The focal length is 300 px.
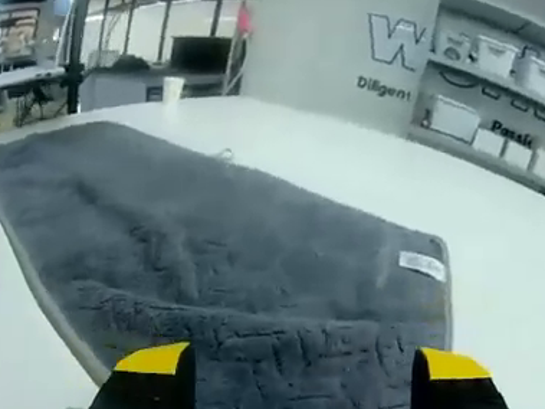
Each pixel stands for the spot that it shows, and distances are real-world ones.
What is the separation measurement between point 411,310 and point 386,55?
266.8cm

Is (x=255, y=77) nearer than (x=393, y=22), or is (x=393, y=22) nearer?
(x=393, y=22)

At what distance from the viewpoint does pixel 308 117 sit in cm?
101.5

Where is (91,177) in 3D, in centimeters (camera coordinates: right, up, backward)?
(-23.1, 3.5, -33.8)

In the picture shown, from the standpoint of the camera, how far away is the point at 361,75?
8.126 ft

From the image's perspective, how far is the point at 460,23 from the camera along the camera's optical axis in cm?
184.4

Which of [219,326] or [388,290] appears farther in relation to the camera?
[388,290]

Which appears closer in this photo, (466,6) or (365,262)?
(365,262)

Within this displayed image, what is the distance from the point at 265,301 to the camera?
0.672ft

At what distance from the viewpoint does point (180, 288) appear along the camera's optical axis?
20.2 centimetres

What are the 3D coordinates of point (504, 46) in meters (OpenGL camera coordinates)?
(1.468, 1.044, -1.346)

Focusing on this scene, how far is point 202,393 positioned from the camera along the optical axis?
13.3 centimetres

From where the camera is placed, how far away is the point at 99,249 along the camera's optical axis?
0.733ft

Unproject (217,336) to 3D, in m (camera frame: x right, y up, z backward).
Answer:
(-0.032, -0.074, -0.158)

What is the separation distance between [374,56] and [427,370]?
9.139ft

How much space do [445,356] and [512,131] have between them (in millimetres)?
2788

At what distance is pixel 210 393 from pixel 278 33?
3.000 metres

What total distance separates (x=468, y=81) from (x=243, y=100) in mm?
2035

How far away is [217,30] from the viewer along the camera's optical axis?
3.360 meters

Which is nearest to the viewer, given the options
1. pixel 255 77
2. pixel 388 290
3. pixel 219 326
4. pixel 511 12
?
pixel 219 326

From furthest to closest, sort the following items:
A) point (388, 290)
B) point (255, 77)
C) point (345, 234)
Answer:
point (255, 77), point (345, 234), point (388, 290)

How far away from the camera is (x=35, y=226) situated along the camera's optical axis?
9.09 inches

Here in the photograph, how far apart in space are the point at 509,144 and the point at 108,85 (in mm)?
3186
